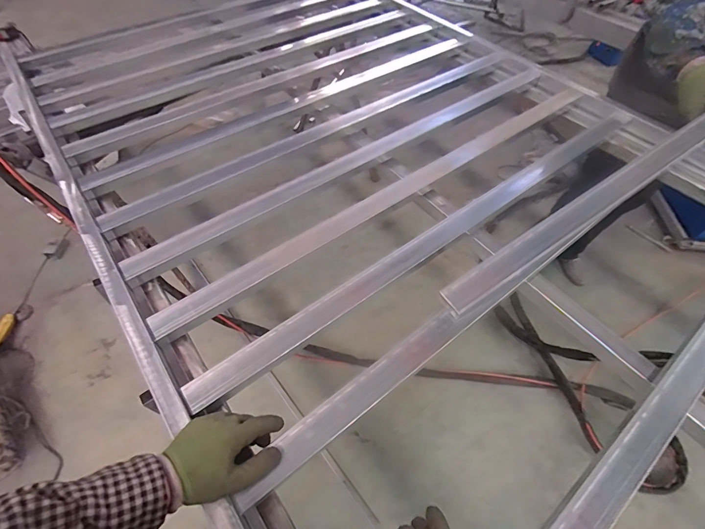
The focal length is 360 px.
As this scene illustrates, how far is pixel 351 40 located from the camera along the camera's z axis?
4.252 ft

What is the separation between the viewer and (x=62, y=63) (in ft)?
3.874

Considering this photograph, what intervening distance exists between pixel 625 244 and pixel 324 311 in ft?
5.966

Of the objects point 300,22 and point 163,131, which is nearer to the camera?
point 163,131

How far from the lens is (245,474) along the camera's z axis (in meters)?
0.458

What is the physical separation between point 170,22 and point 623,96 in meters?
1.515

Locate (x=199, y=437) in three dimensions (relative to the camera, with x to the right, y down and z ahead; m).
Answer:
(-0.196, 0.222, 0.463)

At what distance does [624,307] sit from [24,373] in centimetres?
247.1

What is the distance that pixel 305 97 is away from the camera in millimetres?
991

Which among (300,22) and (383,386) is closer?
(383,386)

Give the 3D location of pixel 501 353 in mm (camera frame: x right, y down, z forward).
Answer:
(607, 362, 1469)

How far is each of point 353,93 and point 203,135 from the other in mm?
481

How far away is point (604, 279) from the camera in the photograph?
163.6cm

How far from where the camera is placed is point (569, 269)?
163.8 cm

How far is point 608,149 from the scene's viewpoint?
3.351 feet

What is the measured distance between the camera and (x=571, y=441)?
4.228 feet

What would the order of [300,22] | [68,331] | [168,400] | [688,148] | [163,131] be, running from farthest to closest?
[68,331] > [300,22] > [163,131] > [688,148] > [168,400]

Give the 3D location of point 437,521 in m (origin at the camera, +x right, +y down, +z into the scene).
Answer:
(0.103, 0.310, 0.435)

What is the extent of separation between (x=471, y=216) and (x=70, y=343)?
1.579 metres

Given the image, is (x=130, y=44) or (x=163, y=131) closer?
(x=163, y=131)

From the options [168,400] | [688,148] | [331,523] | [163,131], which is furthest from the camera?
[331,523]

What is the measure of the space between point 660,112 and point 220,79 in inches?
51.20

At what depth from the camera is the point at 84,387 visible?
134.2 cm
